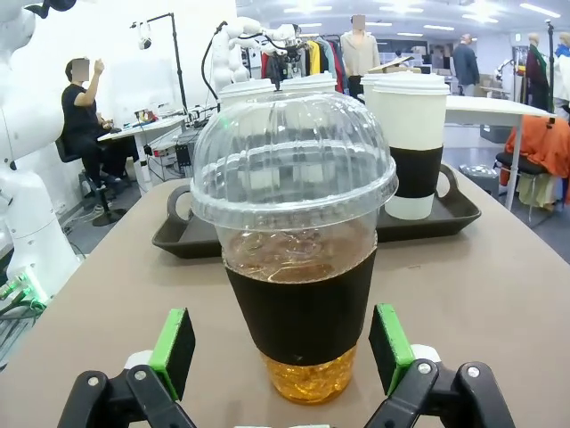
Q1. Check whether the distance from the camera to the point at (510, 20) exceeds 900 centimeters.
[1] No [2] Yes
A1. [1] No

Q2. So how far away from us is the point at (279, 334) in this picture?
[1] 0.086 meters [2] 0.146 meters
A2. [2] 0.146 meters

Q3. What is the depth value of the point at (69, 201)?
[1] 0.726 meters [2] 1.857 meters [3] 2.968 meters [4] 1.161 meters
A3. [3] 2.968 meters

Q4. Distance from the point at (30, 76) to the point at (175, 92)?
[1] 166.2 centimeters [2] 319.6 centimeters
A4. [1] 166.2 centimeters

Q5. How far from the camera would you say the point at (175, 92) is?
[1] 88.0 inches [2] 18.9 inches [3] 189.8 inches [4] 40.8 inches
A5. [1] 88.0 inches

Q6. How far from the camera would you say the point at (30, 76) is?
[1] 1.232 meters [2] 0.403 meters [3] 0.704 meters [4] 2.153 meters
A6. [4] 2.153 meters

